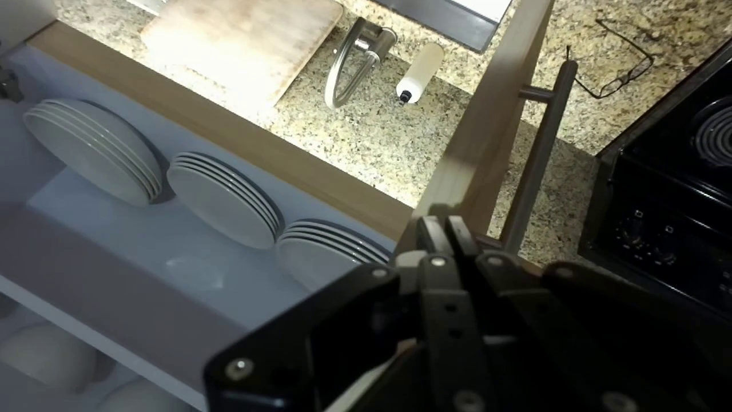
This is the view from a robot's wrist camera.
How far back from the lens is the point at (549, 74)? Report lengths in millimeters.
1011 millimeters
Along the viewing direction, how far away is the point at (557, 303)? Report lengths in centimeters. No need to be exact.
10 centimeters
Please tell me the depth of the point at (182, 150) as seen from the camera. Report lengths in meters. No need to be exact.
0.71 meters
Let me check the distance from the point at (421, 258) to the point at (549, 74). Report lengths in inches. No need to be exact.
41 inches
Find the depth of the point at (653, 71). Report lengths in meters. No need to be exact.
0.90 meters
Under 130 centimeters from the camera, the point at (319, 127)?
Yes
